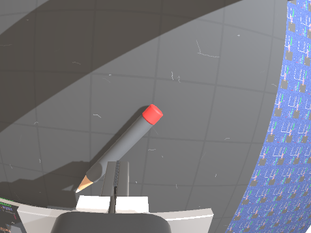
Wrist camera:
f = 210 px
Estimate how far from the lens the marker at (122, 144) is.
165 millimetres.
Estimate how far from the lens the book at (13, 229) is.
202 millimetres.
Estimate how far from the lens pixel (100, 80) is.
159 millimetres.
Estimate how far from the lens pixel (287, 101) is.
985 millimetres.
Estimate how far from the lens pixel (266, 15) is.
151 millimetres.
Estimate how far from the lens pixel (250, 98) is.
175 millimetres.
